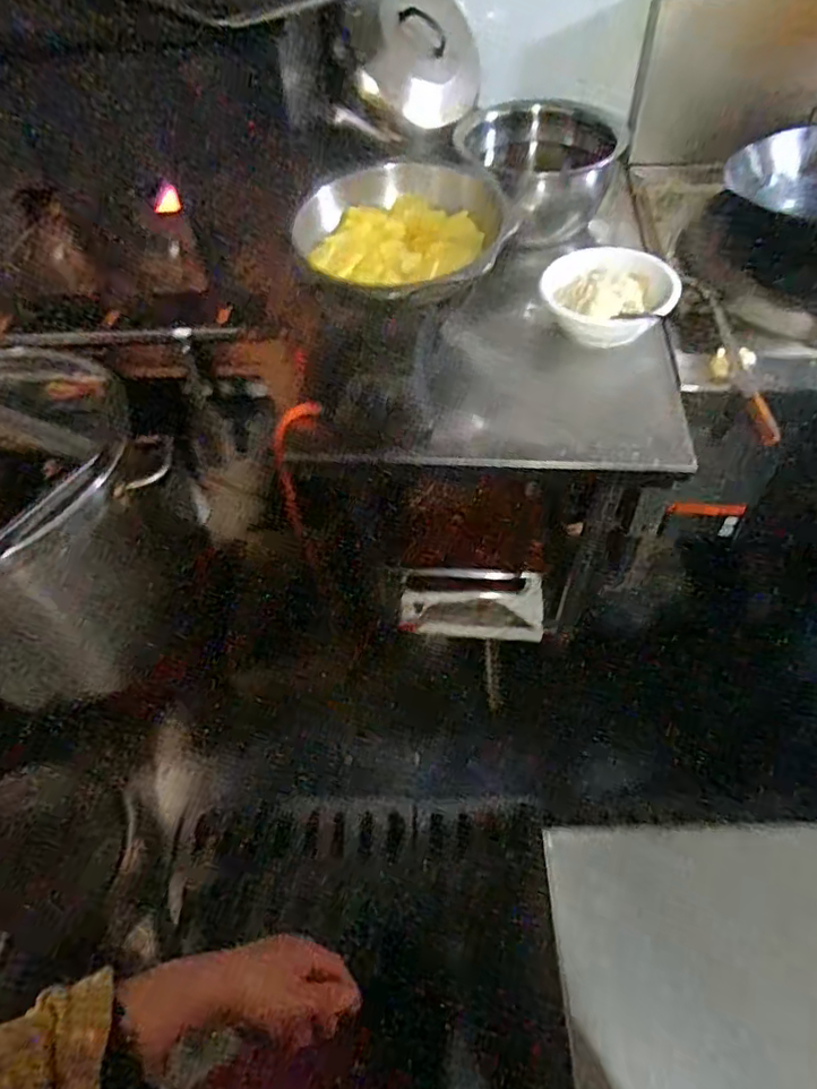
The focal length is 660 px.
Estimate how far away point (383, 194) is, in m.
0.947
